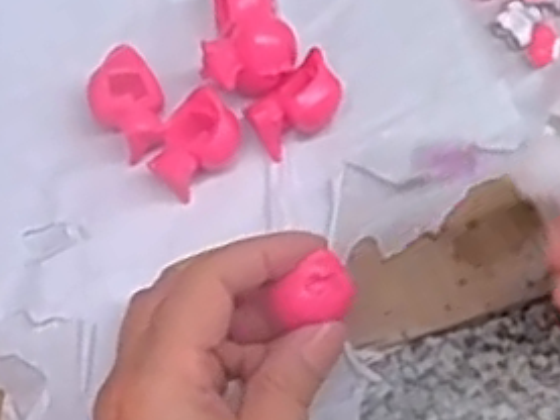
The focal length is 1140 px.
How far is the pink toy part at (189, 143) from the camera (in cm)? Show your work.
Edges: (158, 177), (230, 107)
Actual size ≈ 3.3 cm
Size in pixels = sqrt((230 - 158)^2 + (177 - 107)^2) = 100 px
Depth = focal length * actual size / size in pixels = 1140 * 3.3 / 100 = 37.6 cm
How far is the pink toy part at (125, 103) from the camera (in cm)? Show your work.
Edges: (101, 63), (161, 144)
Actual size ≈ 3.4 cm
Size in pixels = sqrt((161 - 101)^2 + (144 - 63)^2) = 101 px
Depth = focal length * actual size / size in pixels = 1140 * 3.4 / 101 = 38.4 cm
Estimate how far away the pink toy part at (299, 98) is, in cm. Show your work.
Edges: (259, 141), (334, 74)
Actual size ≈ 3.4 cm
Size in pixels = sqrt((334 - 259)^2 + (141 - 74)^2) = 101 px
Depth = focal length * actual size / size in pixels = 1140 * 3.4 / 101 = 38.4 cm
